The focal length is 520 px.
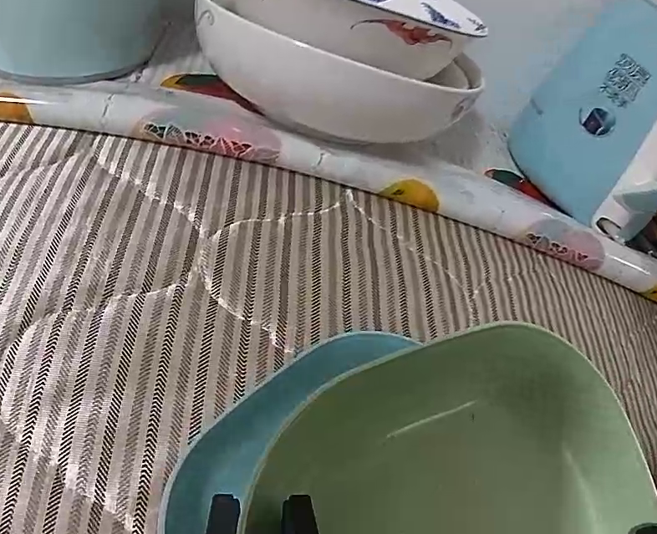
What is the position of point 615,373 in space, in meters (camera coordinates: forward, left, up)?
(0.305, -0.197, -0.061)

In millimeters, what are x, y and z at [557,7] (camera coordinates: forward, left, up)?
(403, -216, 252)

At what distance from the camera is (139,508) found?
156 mm

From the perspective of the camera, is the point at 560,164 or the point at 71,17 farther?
the point at 560,164

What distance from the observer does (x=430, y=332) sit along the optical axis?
0.853 ft

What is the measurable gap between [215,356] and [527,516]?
0.137 m

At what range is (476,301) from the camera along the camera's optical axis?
0.290m

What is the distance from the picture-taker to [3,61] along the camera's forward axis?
0.271 m

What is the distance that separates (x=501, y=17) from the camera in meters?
0.416

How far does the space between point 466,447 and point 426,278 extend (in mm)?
144

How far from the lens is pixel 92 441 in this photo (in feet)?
0.544

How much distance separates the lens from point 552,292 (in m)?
0.328

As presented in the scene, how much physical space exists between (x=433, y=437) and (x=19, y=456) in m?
0.145

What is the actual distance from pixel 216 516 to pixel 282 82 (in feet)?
0.747

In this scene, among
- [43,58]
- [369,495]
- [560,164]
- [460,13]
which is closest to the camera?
[369,495]

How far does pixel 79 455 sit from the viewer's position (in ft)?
0.528

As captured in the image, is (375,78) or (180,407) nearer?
(180,407)

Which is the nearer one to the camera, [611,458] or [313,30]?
[611,458]

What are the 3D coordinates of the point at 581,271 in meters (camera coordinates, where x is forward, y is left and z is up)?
(0.362, -0.194, 0.006)

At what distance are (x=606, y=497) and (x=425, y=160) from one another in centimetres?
24.1

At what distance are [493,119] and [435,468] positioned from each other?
0.419 m

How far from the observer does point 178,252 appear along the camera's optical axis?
0.773 feet

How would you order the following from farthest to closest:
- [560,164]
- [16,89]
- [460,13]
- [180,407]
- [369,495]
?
[560,164] > [460,13] > [16,89] > [180,407] > [369,495]
